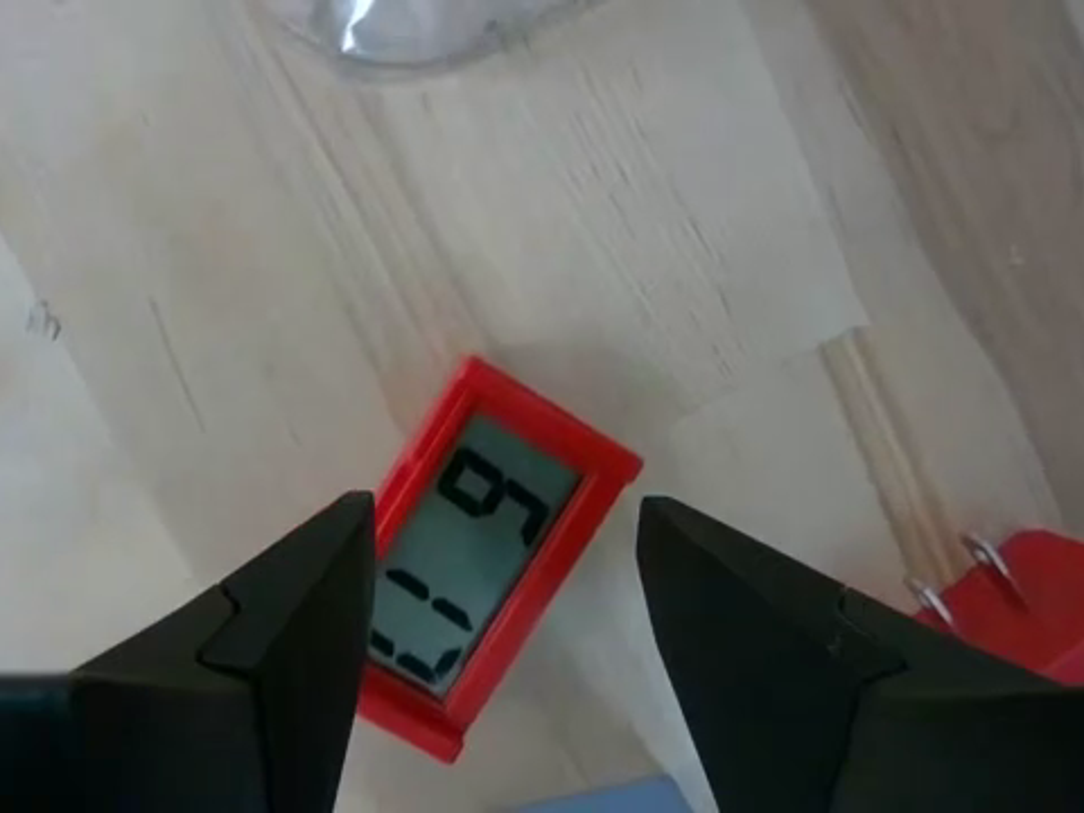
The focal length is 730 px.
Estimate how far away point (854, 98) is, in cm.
13.6
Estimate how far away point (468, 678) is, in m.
0.134
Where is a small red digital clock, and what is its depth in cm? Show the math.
Pixel: (504, 482)
Endpoints: (361, 711), (555, 407)
Size in pixels = sqrt((555 - 361)^2 + (711 - 407)^2) = 361 px
Real size ≈ 6.4 cm
Distance = focal length * real size / size in pixels = 730 * 6.4 / 361 = 12.9 cm
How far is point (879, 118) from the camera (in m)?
0.137
